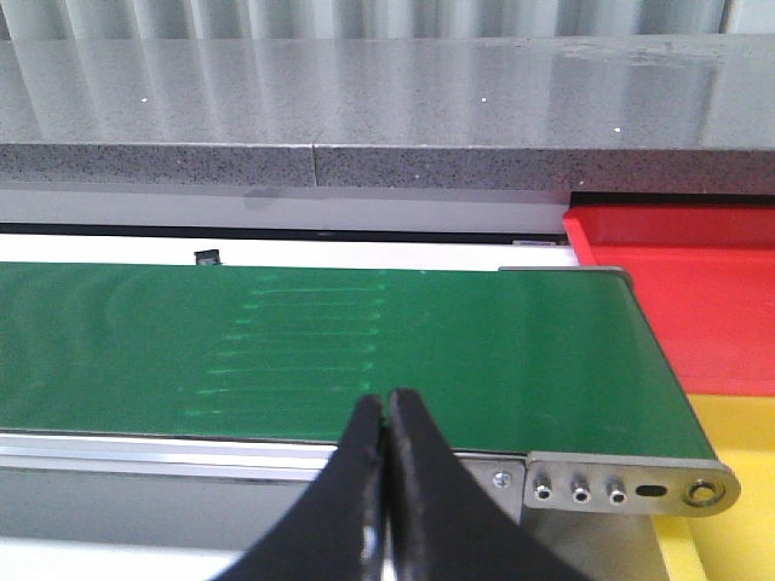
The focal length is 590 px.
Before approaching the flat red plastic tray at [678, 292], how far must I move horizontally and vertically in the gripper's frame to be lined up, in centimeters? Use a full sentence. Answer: Aligning the claw with the flat red plastic tray at [678, 292] in the gripper frame takes 22.3 centimeters to the right and 10.3 centimeters down.
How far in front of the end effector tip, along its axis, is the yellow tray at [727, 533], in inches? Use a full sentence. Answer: The gripper's remaining advance to be level with the yellow tray at [727, 533] is 4.9 inches.
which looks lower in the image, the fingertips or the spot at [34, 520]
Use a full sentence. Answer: The spot at [34, 520] is lower in the image.
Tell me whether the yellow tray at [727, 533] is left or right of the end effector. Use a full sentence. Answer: With respect to the fingers, the yellow tray at [727, 533] is located on the right.
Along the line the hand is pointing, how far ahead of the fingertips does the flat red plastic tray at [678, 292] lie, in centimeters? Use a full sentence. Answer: The approach-axis offset between the TCP and the flat red plastic tray at [678, 292] is 33.5 centimeters.
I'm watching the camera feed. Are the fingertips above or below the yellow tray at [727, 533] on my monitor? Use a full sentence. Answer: The fingertips appear above the yellow tray at [727, 533] in the picture.
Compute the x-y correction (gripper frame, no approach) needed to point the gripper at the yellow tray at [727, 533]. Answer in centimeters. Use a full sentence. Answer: Aligning the claw with the yellow tray at [727, 533] in the gripper frame takes 15.7 centimeters to the right and 14.0 centimeters down.
